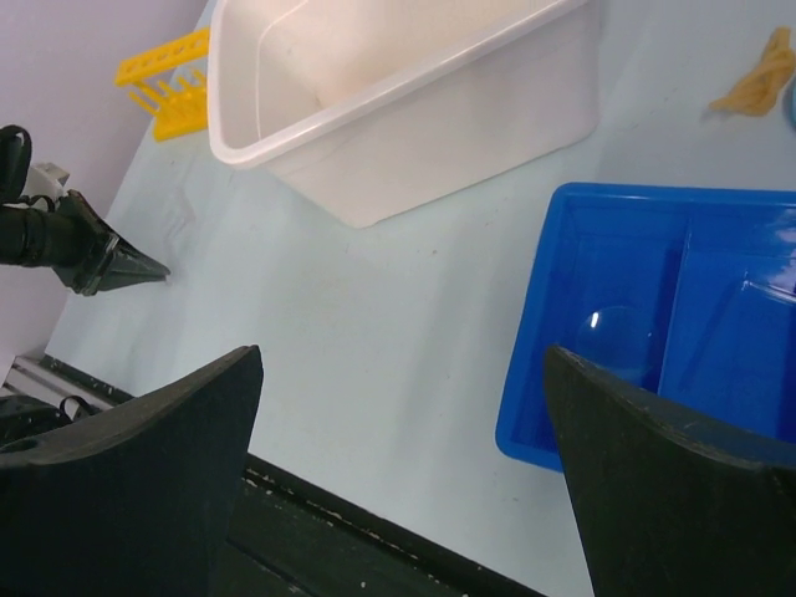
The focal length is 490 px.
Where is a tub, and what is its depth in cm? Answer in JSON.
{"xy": [398, 101], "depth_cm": 34.9}
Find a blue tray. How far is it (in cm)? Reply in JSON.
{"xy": [585, 286], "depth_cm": 40.3}
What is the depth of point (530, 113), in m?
0.40
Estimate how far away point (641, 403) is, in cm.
9.6
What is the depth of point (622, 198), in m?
0.33
